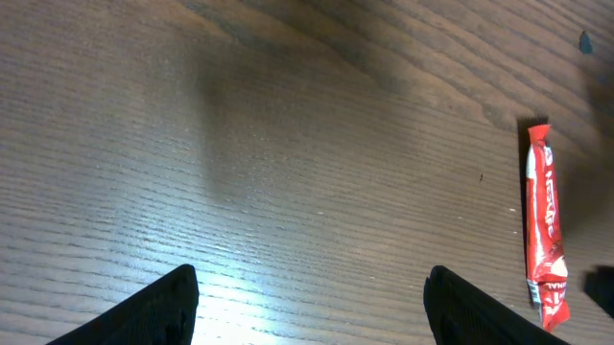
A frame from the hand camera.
Straight-line range from the fingertips to the red packet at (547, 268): 9.1 inches.
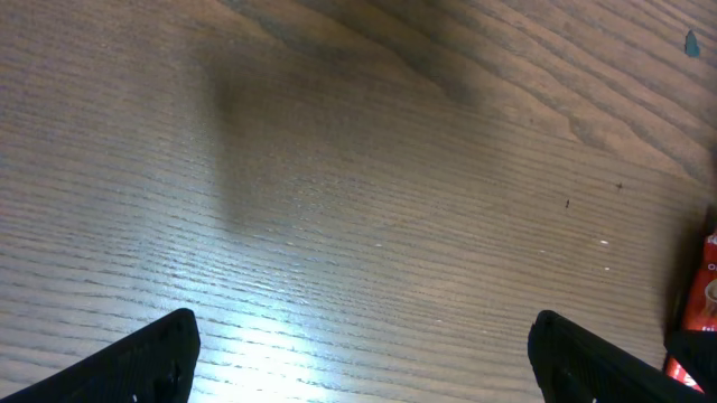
Straight-line range from the fingertips to the red packet: 10.5 inches.
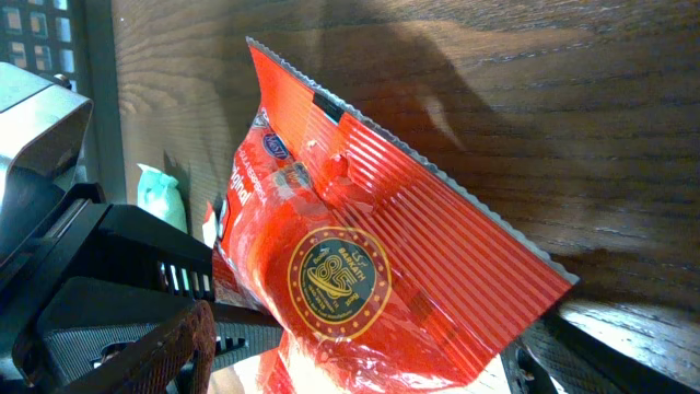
Straight-line range from the fingertips to the red sweet packet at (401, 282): 0.7 inches.
